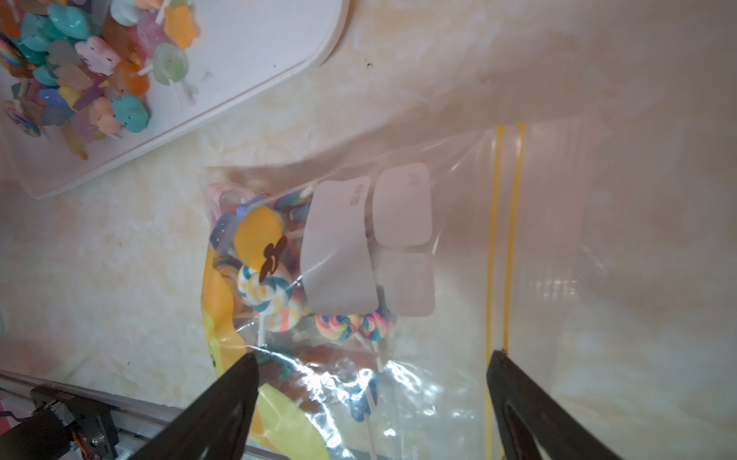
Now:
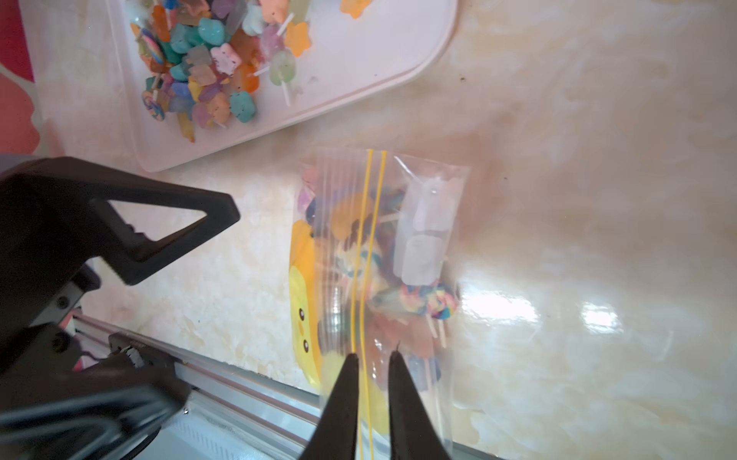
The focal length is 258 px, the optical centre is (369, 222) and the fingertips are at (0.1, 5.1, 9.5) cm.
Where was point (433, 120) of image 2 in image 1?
[345, 114]
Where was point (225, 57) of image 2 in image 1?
[96, 53]
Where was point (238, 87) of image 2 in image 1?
[120, 90]
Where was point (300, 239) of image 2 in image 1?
[208, 267]
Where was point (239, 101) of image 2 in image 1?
[123, 106]
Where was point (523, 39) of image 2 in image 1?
[427, 13]
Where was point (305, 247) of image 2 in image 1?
[211, 278]
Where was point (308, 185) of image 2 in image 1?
[214, 202]
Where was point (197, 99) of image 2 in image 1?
[73, 108]
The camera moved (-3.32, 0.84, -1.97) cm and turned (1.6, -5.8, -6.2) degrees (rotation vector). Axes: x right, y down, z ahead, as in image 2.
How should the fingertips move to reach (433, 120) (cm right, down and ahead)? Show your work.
In image 1: (345, 114)
Lens distortion: small
Without the rotation = (345, 114) rotated by (-1.6, 5.8, 6.2) degrees = (383, 122)
Shift in x = 383 - 433 = -50 px
Pixels from centre = 383 - 369 = 14 px
Depth = (focal length * move right - pixels from centre * move ahead) / shift = (258 * (-3.32) - 14 * (-1.97)) / (-50) = (-856.56 - (-27.58)) / (-50) = -828.98 / (-50) = 16.6 cm
Right of the camera ~ 4.1 cm
Down from the camera ~ -6.1 cm
Offset = (right, down, depth) - fingertips = (4.1, -6.1, 16.6) - (0.1, 5.1, 9.5) = (4.0, -11.2, 7.1) cm
If I closed now, would that point be between the fingertips? no
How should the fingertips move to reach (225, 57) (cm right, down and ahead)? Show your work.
In image 1: (96, 53)
Lens distortion: small
Without the rotation = (96, 53) rotated by (-1.6, 5.8, 6.2) degrees = (167, 53)
Shift in x = 167 - 225 = -58 px
Pixels from centre = 167 - 369 = -202 px
Depth = (focal length * move right - pixels from centre * move ahead) / shift = (258 * (-3.32) - (-202) * (-1.97)) / (-58) = (-856.56 - 397.94) / (-58) = -1254.5 / (-58) = 21.6 cm
Right of the camera ~ -12.1 cm
Down from the camera ~ -12.9 cm
Offset = (right, down, depth) - fingertips = (-12.1, -12.9, 21.6) - (0.1, 5.1, 9.5) = (-12.2, -18.0, 12.1) cm
If I closed now, would that point be between the fingertips? no
